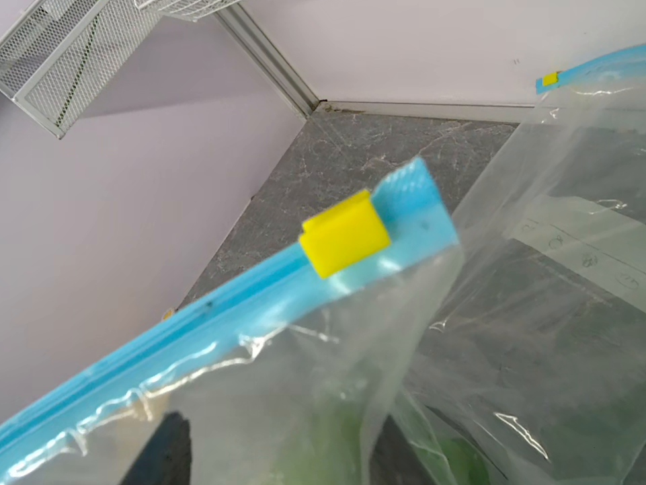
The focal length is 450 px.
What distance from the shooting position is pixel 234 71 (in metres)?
0.700

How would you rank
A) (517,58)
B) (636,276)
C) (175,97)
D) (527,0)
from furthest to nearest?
(175,97), (517,58), (527,0), (636,276)

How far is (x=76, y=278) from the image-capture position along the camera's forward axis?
0.628 meters

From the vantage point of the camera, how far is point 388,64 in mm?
566

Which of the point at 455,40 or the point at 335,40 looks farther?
the point at 335,40

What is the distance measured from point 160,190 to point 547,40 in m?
0.530

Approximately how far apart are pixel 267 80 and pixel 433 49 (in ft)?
1.066

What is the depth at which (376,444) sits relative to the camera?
0.098 meters

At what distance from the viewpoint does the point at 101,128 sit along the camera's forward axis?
1.984 ft

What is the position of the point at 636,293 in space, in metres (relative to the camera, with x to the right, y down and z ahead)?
(0.201, 0.028, 0.326)

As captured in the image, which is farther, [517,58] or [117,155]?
[117,155]

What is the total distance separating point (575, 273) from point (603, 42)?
0.175 m

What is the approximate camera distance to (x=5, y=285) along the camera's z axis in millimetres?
578

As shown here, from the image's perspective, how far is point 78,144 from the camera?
23.30 inches

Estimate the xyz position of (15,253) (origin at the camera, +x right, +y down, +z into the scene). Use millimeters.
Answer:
(-420, 14, 576)

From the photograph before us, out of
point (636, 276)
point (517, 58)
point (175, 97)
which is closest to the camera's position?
point (636, 276)

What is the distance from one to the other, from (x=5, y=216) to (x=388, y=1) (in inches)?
21.46

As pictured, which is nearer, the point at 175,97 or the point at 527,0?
the point at 527,0

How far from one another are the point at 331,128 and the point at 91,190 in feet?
1.188

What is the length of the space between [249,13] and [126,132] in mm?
256

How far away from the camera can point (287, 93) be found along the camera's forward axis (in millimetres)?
745

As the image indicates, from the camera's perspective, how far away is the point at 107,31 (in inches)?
17.59

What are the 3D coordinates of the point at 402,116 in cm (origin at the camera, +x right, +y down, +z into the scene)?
(10.1, -15.7, 59.3)
